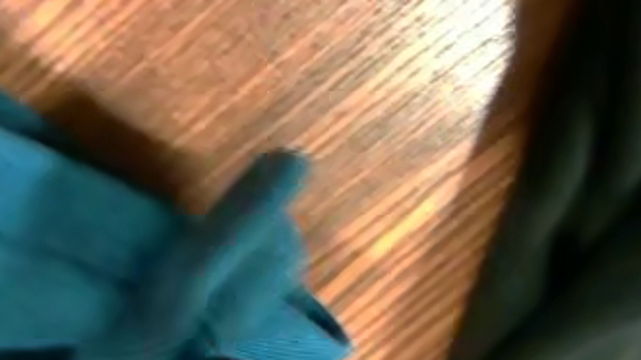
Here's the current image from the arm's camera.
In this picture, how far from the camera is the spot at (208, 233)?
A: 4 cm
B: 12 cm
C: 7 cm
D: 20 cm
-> B
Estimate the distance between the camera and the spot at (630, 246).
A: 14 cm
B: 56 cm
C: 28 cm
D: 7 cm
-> A
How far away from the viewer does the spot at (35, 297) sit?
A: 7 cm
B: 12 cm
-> B
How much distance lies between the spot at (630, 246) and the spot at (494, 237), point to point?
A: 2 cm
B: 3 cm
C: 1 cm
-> B
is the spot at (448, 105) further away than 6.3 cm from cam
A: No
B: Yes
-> B
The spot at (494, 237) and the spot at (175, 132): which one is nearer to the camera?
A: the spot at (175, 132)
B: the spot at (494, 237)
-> A
